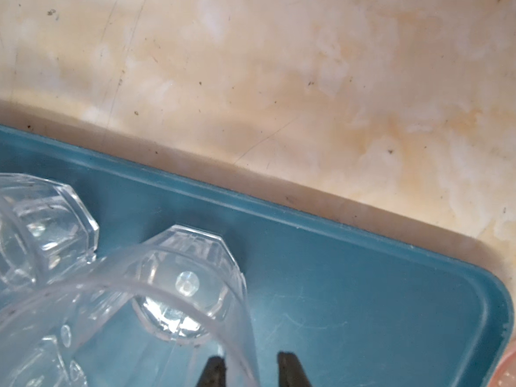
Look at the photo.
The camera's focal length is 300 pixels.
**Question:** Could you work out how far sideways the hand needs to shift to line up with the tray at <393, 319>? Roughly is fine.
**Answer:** Right by 8 cm.

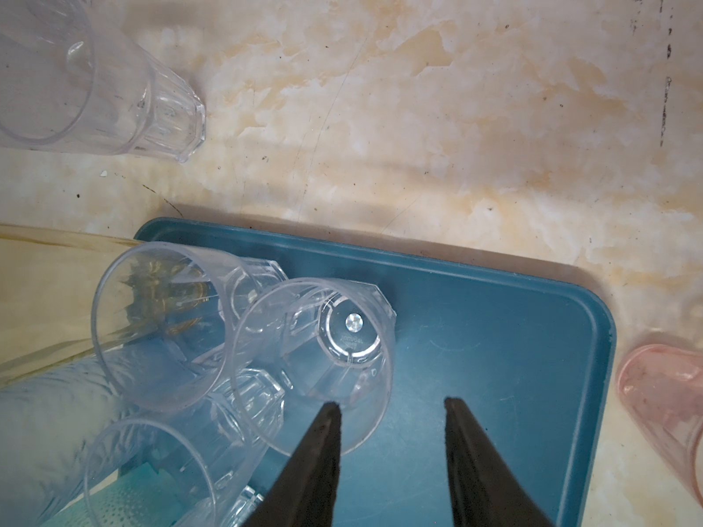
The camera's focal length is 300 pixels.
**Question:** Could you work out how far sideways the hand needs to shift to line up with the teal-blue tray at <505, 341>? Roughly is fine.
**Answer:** Right by 8 cm.

